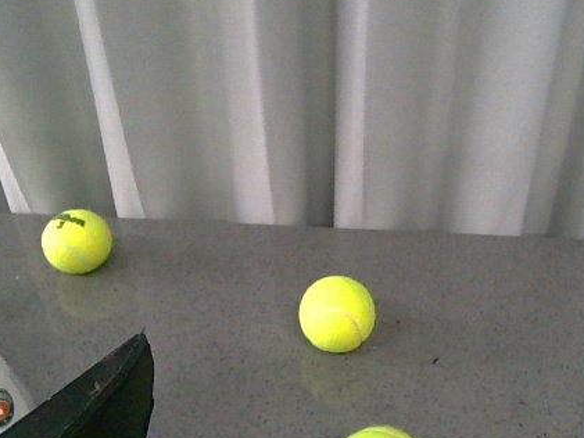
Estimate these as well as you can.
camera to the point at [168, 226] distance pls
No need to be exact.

It's about 70 cm away.

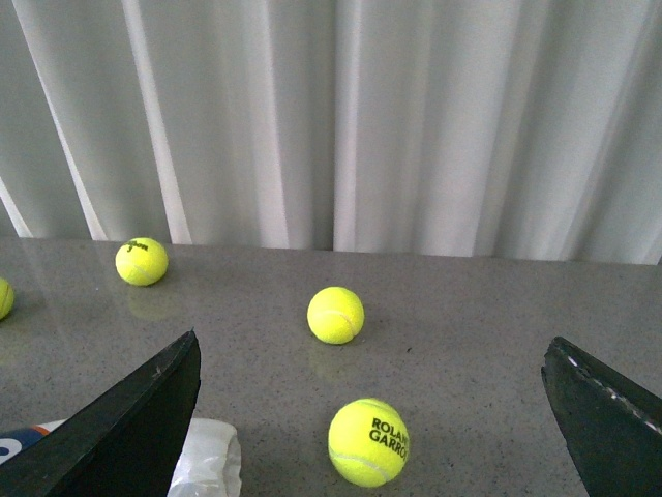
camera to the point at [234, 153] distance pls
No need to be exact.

It's about 64 cm away.

